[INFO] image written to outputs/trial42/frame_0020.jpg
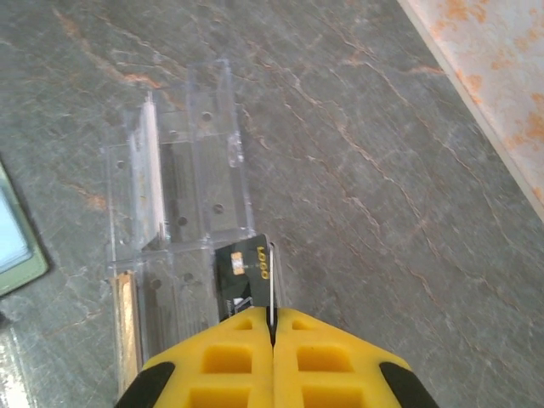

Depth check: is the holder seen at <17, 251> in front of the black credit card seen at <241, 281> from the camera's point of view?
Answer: no
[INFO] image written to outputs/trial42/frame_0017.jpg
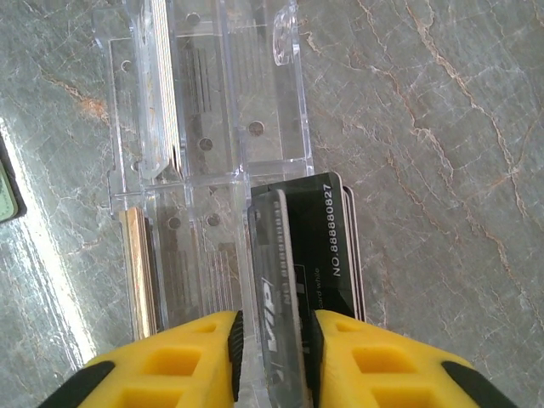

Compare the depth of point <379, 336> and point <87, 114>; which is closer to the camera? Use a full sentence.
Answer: Looking at point <379, 336> and point <87, 114>, the camera sits closer to point <379, 336>.
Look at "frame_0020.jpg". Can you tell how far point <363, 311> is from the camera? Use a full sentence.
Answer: Point <363, 311> is at a depth of 26.4 cm.
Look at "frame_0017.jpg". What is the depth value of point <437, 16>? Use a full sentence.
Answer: The camera sees point <437, 16> at a depth of 21.3 cm.
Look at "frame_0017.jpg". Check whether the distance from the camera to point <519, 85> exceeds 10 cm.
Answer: yes
